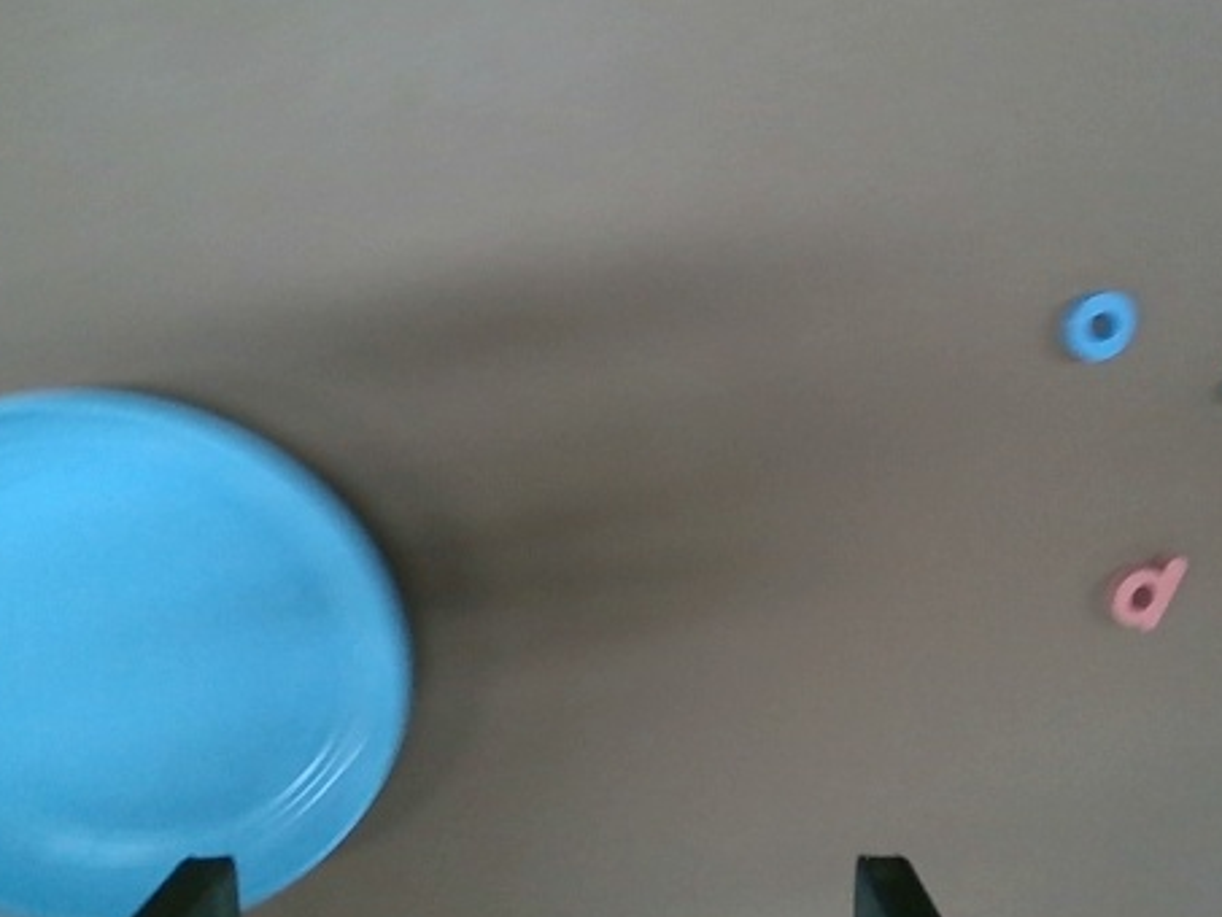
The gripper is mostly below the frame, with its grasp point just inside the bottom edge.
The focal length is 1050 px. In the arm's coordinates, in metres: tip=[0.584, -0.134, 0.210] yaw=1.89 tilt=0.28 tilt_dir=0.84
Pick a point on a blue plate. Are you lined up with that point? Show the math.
Blue plate: pixel (82, 645)
Spot straight below the gripper: (496, 462)
Offset right in the picture ≈ -0.145 m
Offset up in the picture ≈ -0.053 m
Picture right, in the arm's axes = (cos(yaw), sin(yaw)) = (cos(1.89), sin(1.89)) = (-0.314, 0.949)
Picture up, in the arm's axes = (-sin(yaw), cos(yaw)) = (-0.949, -0.314)
Move = offset right * picture right + offset up * picture up = -0.145 * (-0.314, 0.949) + (-0.053) * (-0.949, -0.314) = (0.096, -0.121) m
Target = tip + move = (0.584, -0.134) + (0.096, -0.121) = (0.680, -0.255) m
Length of the move = sqrt(0.096^2 + (-0.121)^2) = 0.154 m
Lined up (within 0.02 m)? 0.154 >= 0.02, so no
